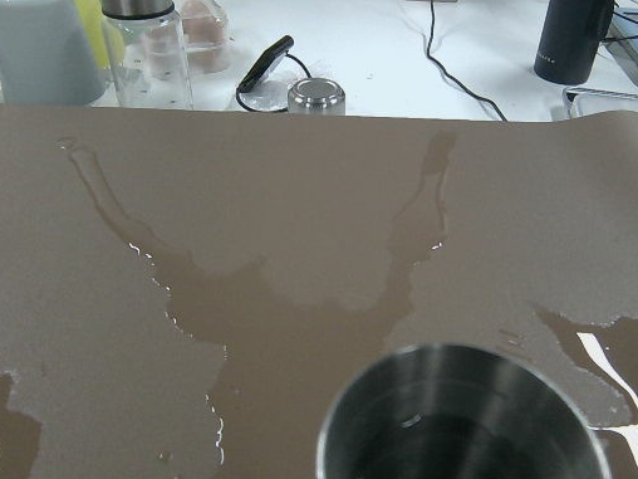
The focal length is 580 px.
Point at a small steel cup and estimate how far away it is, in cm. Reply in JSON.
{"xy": [445, 433], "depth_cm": 11.6}
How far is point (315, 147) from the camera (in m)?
0.389
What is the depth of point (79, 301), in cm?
27.3
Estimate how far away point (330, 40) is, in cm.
80.9
